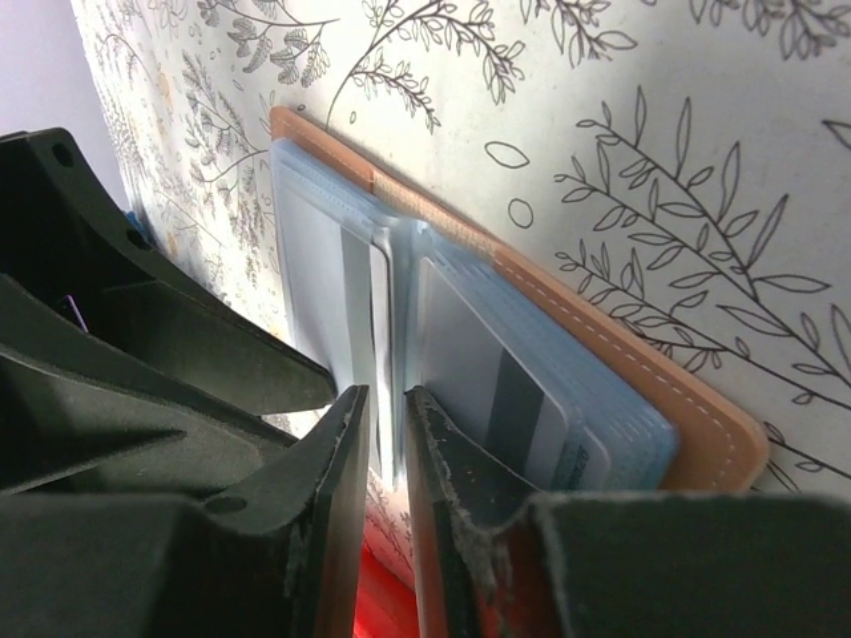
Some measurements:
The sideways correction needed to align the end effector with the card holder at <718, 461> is 5.2 cm to the right.
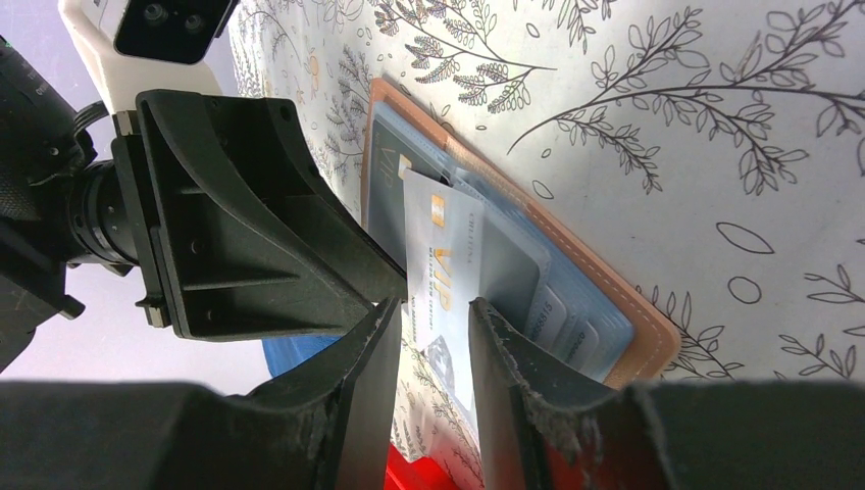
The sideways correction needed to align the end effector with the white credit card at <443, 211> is 0.3 cm to the right.
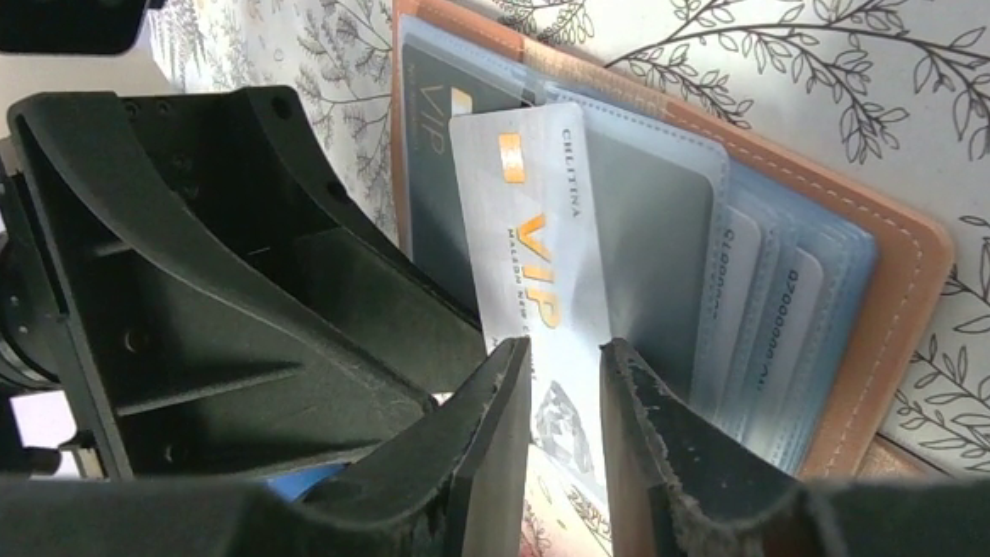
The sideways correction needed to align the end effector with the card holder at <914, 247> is 5.3 cm to the right.
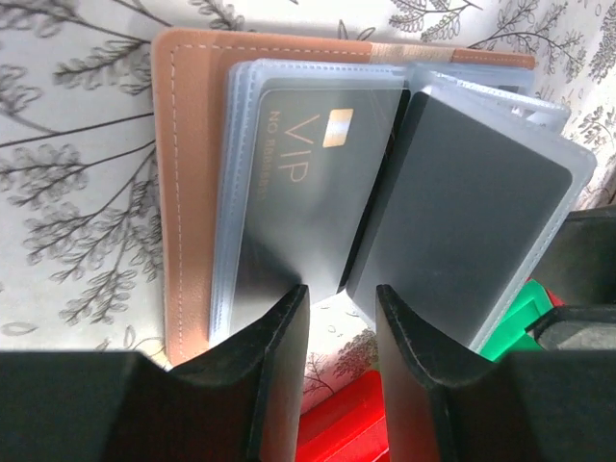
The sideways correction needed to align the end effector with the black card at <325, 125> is 0.4 cm to the left.
